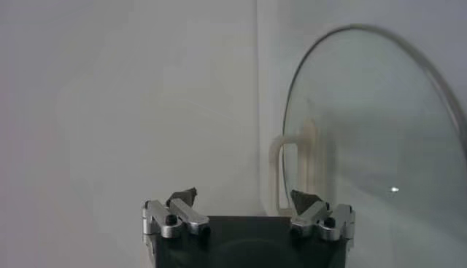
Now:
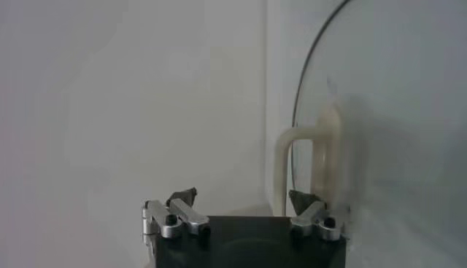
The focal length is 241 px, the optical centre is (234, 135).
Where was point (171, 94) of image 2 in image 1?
[174, 110]
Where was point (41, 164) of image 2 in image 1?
[54, 175]
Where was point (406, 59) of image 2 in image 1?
[358, 84]
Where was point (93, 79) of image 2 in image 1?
[105, 97]
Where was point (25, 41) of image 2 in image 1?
[47, 64]
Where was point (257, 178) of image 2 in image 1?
[252, 185]
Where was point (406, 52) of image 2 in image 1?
[358, 79]
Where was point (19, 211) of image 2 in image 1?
[30, 220]
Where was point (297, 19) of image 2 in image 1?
[284, 48]
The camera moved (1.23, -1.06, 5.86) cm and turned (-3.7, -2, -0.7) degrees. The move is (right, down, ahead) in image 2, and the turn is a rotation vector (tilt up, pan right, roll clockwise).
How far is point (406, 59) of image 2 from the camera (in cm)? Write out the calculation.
In image 1: (358, 84)
Lens distortion: small
With the camera's turn undone = (358, 84) rotated by (3.7, 2, 0.7) degrees = (372, 68)
Parallax in x = 372 - 406 = -34 px
Pixels from centre = 372 - 234 = 138 px
Depth = (focal length · move right - pixels from centre · move ahead) / parallax = (241 · 1.23 - 138 · 5.86) / (-34) = (296.43 - 808.68) / (-34) = -512.25 / (-34) = 15.1 cm
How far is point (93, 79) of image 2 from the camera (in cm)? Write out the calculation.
In image 1: (105, 97)
Lens distortion: small
With the camera's turn undone = (105, 97) rotated by (3.7, 2, 0.7) degrees = (115, 80)
Parallax in x = 115 - 93 = 22 px
Pixels from centre = 115 - 234 = -119 px
Depth = (focal length · move right - pixels from centre · move ahead) / parallax = (241 · 1.23 - (-119) · 5.86) / 22 = (296.43 - (-697.34)) / 22 = 993.77 / 22 = 45.2 cm
